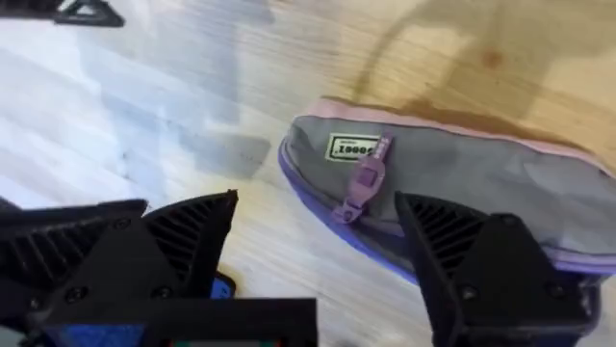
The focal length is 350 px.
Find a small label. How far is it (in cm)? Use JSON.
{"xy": [349, 146], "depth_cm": 24.0}
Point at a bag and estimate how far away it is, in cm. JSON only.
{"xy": [537, 179], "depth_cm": 20.6}
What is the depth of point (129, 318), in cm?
10.1
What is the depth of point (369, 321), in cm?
34.8
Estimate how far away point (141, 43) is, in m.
0.337
